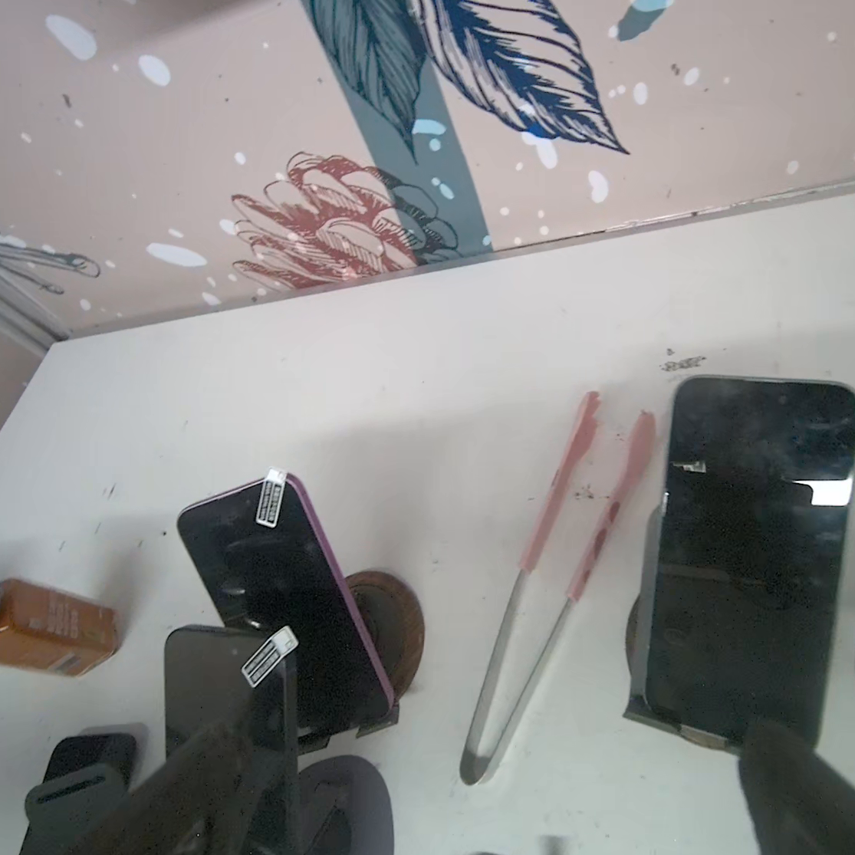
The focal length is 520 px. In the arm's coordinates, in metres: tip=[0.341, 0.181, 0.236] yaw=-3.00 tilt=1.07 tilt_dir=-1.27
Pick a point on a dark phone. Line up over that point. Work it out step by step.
Dark phone: at (749, 558)
Spot straight below the gripper: (607, 788)
Offset right in the picture ≈ 0.077 m
Offset up in the picture ≈ 0.073 m
Picture right, in the arm's axes = (cos(yaw), sin(yaw)) = (cos(-3.00), sin(-3.00)) = (-0.990, -0.141)
Picture up, in the arm's axes = (-sin(yaw), cos(yaw)) = (0.141, -0.990)
Move = offset right · picture right + offset up · picture up = 0.077 · (-0.990, -0.141) + 0.073 · (0.141, -0.990) = (-0.066, -0.083) m
Goal = tip + move = (0.341, 0.181) + (-0.066, -0.083) = (0.275, 0.098) m
Distance to move = √((-0.066)² + (-0.083)²) = 0.106 m
Lined up before the move (within 0.02 m)? 0.106 ≥ 0.02, so no
